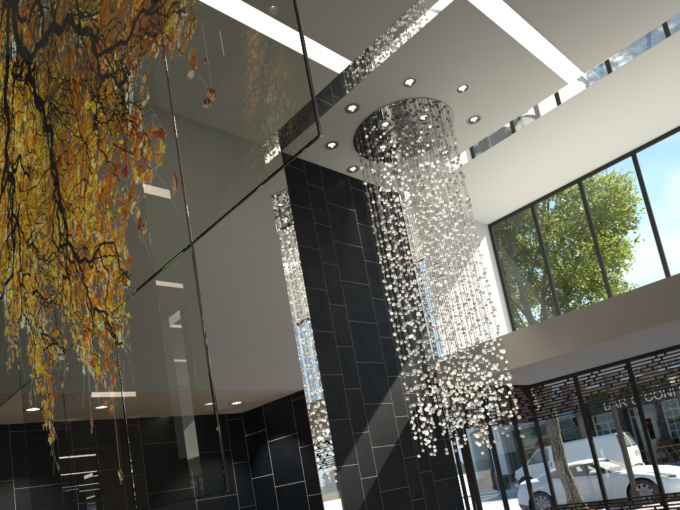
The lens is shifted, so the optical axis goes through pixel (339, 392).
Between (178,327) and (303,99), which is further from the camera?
(178,327)

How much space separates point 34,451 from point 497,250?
9.88m

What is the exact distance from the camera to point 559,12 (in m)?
5.84

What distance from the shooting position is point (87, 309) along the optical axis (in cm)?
176

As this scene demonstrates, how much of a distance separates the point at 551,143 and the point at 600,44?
6.35 feet

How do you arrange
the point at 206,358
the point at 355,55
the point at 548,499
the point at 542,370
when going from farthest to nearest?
the point at 548,499 > the point at 542,370 > the point at 355,55 > the point at 206,358

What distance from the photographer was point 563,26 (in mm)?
6039

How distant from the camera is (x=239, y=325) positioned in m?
6.21

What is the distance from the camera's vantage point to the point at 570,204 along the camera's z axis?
9675mm

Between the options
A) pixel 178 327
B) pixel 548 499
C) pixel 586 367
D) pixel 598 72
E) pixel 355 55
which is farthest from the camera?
pixel 548 499

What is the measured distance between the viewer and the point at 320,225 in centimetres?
752

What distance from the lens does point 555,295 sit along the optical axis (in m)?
9.86

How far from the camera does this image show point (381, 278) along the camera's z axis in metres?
8.14

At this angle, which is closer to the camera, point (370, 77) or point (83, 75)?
point (83, 75)

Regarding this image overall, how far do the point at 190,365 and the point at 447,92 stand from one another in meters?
6.68

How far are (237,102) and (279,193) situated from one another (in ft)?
20.6

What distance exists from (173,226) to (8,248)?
1.39m

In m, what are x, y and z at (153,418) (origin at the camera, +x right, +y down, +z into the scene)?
(-0.47, 0.06, 1.45)

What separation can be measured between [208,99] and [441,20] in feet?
18.1

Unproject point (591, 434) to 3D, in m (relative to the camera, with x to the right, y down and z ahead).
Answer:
(4.16, 0.70, 9.48)

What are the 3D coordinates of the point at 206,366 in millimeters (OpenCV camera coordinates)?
(-294, -57, 1266)

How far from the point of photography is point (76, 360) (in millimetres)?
1829

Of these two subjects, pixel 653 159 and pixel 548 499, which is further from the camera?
pixel 548 499
